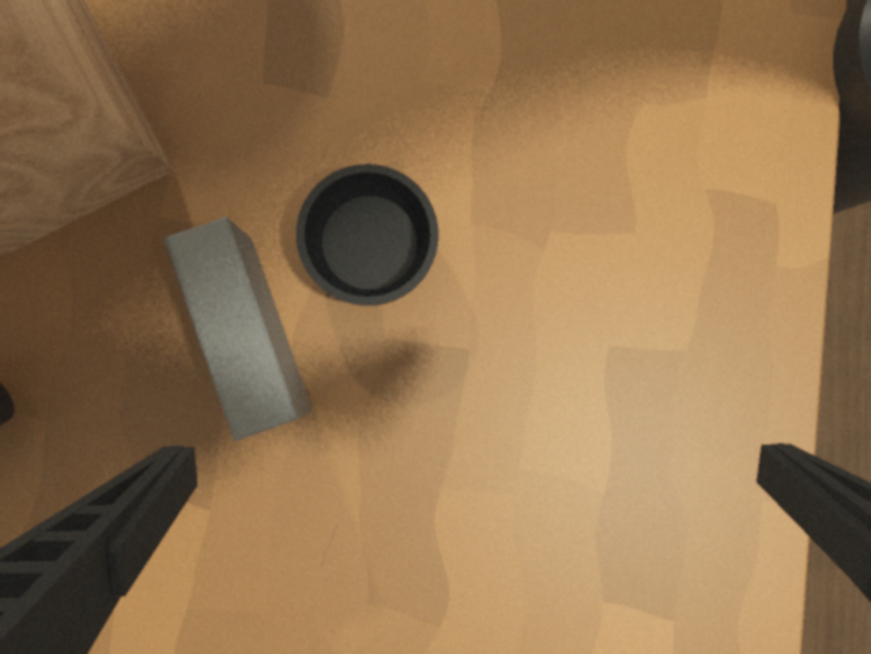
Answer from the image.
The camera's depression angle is 86 deg.
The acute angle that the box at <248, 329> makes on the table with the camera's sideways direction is 70 deg.
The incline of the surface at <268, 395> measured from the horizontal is 0 deg.
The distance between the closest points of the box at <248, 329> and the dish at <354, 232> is 1.7 centimetres.
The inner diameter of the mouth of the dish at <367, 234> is 4.6 centimetres.
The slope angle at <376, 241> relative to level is 0 deg.
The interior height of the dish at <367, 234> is 1.8 centimetres.
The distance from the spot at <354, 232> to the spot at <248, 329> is 6.4 centimetres.
